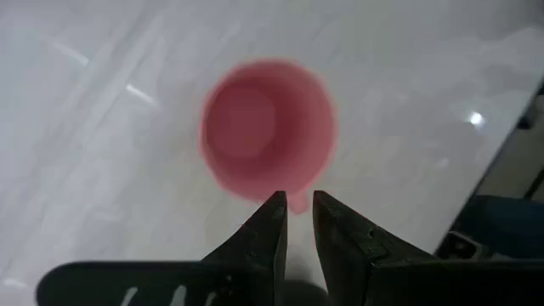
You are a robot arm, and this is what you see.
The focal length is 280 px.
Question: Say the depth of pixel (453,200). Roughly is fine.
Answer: 38 cm.

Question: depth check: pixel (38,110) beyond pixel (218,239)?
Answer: No.

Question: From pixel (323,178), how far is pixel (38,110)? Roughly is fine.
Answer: 26 cm.

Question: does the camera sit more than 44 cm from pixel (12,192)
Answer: No.

